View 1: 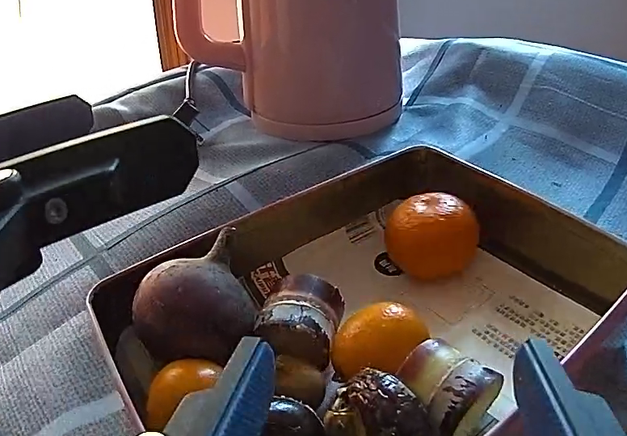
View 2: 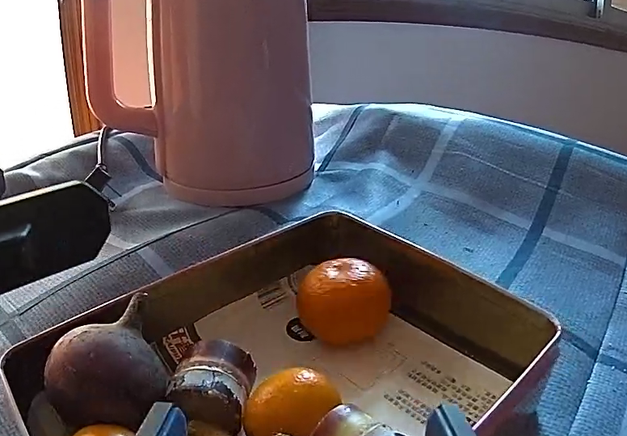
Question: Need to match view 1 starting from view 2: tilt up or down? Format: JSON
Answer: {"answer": "down"}

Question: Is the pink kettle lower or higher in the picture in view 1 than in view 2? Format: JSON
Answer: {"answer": "higher"}

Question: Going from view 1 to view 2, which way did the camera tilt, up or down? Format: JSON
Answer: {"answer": "up"}

